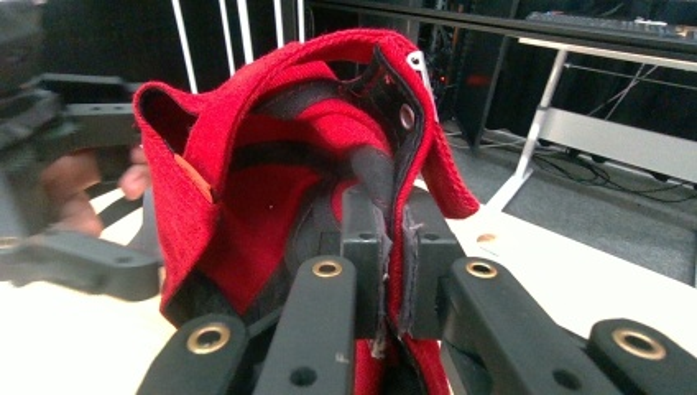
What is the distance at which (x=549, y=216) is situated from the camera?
1.581 metres

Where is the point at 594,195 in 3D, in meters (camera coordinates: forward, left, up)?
(1.729, -1.200, 0.010)

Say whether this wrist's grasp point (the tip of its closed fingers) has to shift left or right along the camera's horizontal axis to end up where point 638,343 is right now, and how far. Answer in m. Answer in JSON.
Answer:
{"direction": "right", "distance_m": 0.037}

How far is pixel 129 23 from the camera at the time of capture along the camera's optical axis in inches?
44.46

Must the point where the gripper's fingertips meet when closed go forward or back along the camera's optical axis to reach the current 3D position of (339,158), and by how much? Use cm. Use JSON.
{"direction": "forward", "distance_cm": 2.4}

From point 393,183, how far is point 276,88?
0.189ft

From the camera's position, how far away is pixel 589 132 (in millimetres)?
1527

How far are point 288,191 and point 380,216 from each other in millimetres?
70

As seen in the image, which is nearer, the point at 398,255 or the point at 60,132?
the point at 398,255

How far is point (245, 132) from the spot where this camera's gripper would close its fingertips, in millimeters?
62

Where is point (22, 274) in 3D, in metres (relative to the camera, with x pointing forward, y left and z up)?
(0.125, 0.114, -0.027)

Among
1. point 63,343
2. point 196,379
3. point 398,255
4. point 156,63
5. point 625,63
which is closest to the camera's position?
point 196,379

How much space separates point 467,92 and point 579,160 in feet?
2.352

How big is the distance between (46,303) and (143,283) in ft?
1.334

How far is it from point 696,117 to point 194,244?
2210mm

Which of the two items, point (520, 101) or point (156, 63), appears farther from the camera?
point (520, 101)

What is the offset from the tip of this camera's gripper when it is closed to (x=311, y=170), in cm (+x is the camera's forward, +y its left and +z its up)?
(4.1, 2.4, 1.8)

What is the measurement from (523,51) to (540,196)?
2.607 ft

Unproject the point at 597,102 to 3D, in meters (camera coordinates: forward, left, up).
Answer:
(1.702, -1.198, 0.452)

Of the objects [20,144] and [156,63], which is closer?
[20,144]

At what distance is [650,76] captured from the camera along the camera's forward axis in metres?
1.556

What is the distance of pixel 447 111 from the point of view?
7.101ft

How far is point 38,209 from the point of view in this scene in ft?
0.463

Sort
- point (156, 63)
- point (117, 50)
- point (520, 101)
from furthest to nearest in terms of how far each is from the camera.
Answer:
1. point (520, 101)
2. point (156, 63)
3. point (117, 50)

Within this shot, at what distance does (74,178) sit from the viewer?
18.0 cm

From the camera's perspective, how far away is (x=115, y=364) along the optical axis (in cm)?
35.5

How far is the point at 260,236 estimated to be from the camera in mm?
149
